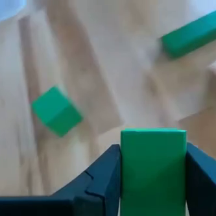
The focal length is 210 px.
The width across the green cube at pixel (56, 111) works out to 4.1 cm.
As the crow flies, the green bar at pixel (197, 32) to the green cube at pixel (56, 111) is 15.9 cm.
